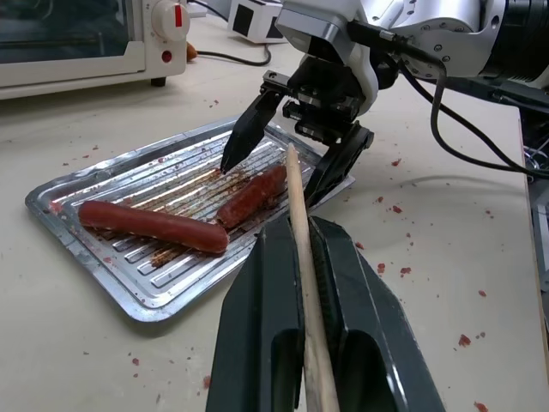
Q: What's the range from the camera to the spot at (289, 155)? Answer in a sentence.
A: In this image, the depth of the spot at (289, 155) is roughly 15.3 centimetres.
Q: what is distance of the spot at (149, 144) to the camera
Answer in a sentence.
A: The range from the camera to the spot at (149, 144) is 28.9 centimetres.
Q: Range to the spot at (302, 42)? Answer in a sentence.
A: In this image, the depth of the spot at (302, 42) is roughly 21.1 centimetres.
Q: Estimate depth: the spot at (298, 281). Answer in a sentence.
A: The photo places the spot at (298, 281) at a depth of 6.9 centimetres.
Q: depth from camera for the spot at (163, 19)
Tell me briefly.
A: The spot at (163, 19) is at a depth of 35.0 centimetres.
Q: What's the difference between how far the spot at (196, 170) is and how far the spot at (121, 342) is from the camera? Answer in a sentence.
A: Seen from the camera, the spot at (196, 170) lies further off than the spot at (121, 342) by about 13.1 centimetres.
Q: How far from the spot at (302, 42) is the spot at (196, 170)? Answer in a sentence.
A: Measured point to point, the spot at (196, 170) and the spot at (302, 42) are 13.2 centimetres apart.
